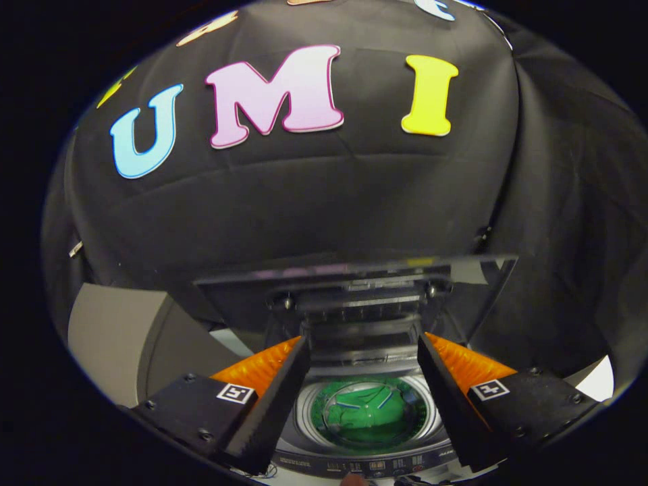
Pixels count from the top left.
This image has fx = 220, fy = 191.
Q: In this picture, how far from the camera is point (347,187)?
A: 58.8 centimeters.
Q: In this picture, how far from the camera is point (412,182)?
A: 57.6 centimeters.
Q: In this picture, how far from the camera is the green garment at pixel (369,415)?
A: 63.2 centimeters.
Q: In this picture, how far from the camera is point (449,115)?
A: 44.0 centimeters.
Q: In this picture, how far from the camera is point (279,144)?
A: 50.4 centimeters.
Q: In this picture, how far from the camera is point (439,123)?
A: 46.0 centimeters.
